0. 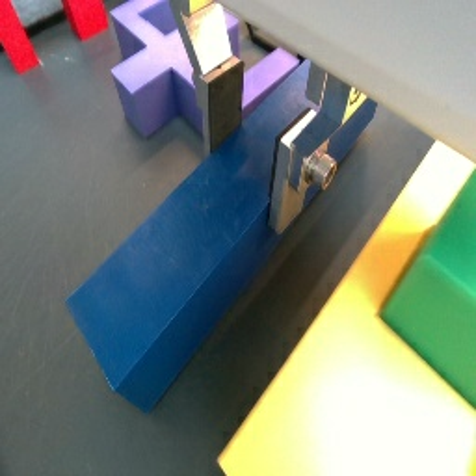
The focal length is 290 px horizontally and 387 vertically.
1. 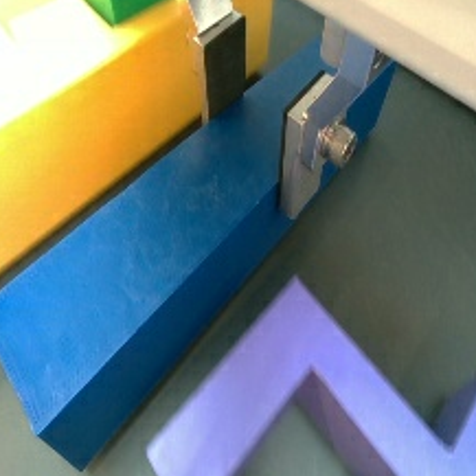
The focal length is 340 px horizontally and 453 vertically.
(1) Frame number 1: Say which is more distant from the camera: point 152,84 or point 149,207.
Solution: Point 152,84
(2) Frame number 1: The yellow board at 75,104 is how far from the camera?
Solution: 142 mm
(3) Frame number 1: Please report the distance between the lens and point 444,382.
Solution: 143 mm
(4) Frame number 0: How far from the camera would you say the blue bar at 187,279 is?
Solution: 131 mm
